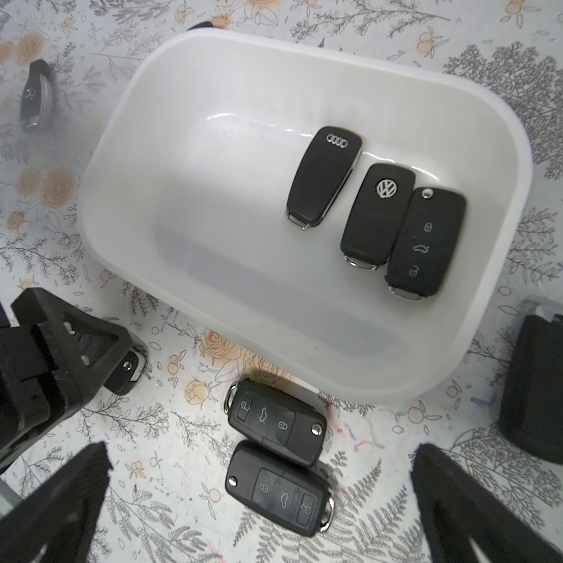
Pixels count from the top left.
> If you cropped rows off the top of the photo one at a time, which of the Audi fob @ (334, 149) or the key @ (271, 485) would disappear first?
the Audi fob
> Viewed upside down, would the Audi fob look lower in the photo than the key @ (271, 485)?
yes
